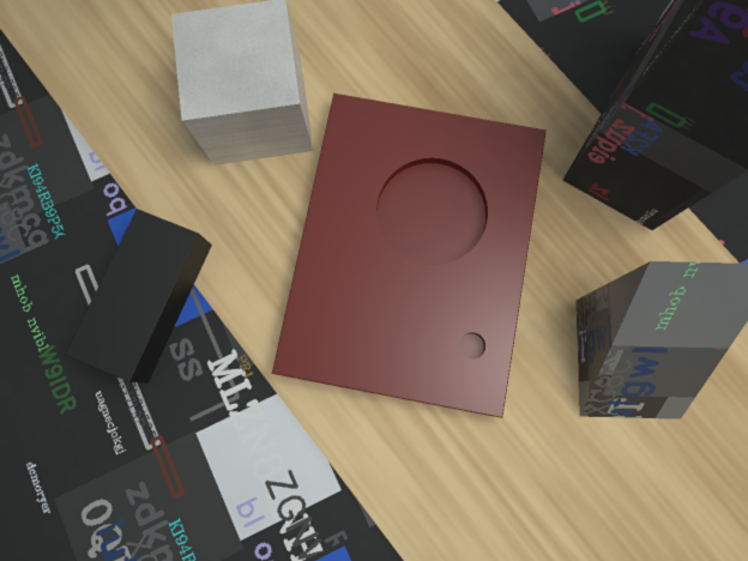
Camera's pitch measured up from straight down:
11°
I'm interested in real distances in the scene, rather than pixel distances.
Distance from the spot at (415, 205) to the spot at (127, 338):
14.2 cm
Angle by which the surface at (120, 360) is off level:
0°
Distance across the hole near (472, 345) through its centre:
1.2 cm
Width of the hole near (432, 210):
5.2 cm
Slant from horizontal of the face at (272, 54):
0°
